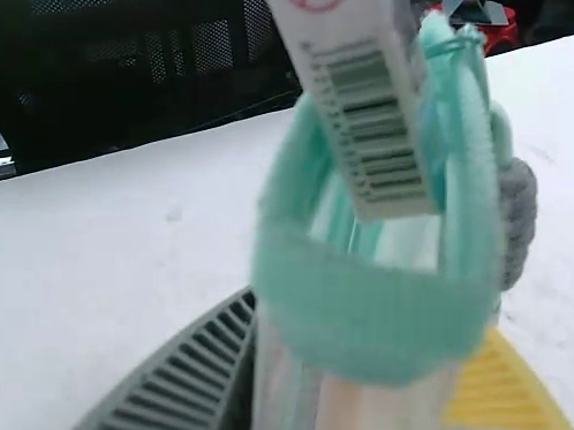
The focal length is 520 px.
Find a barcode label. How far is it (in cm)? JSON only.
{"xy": [357, 98], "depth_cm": 7.9}
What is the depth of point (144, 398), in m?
0.085
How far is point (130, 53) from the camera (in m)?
0.613
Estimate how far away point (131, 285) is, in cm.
33.7
